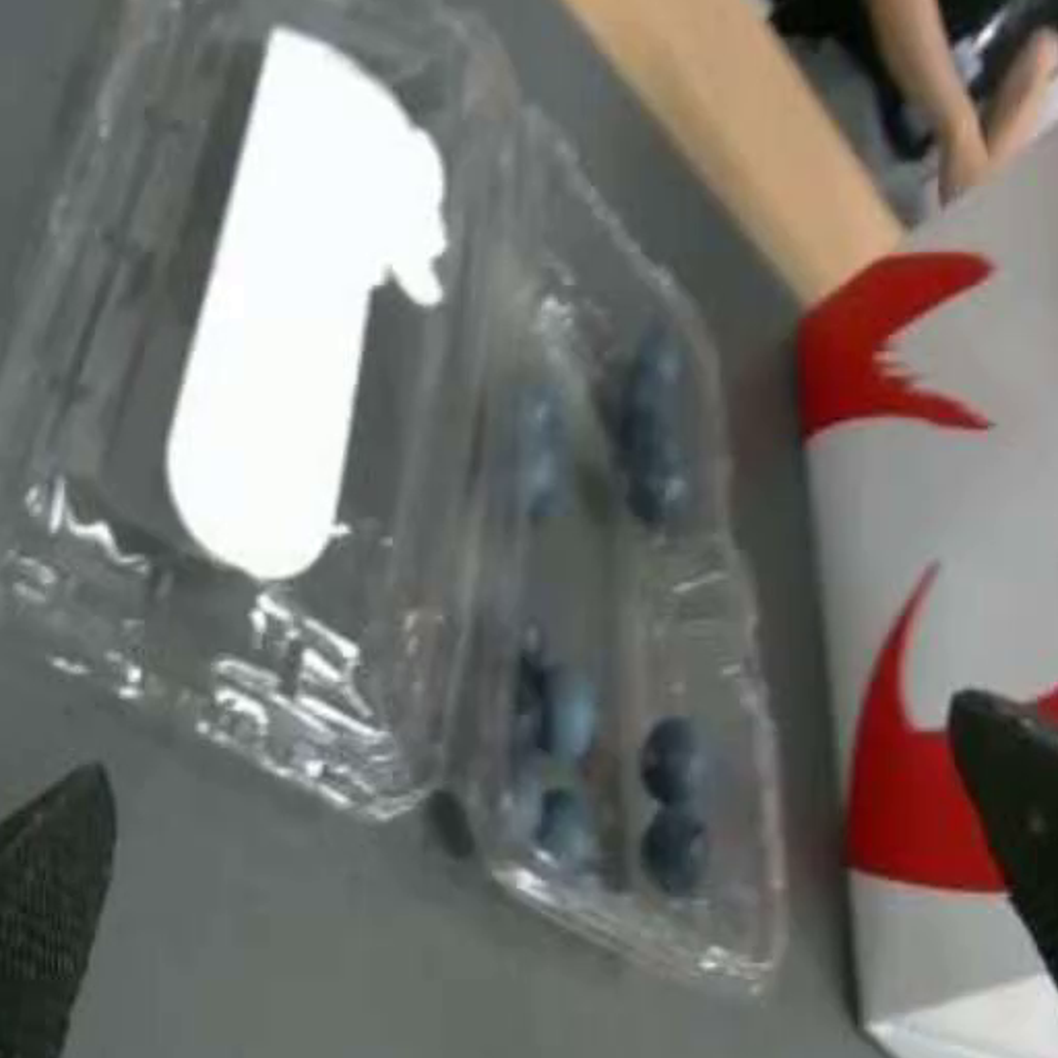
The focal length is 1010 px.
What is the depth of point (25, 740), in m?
0.17
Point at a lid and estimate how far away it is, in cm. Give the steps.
Pixel: (279, 377)
Endpoints: (29, 259), (470, 413)
Apparent span = sqrt((470 - 29)**2 + (413 - 259)**2) = 467 px
Real span ~ 10.3 cm
Depth = focal length * real span / apparent span = 1010 * 10.3 / 467 = 22.3 cm
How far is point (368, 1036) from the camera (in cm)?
20.7
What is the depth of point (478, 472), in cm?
25.1
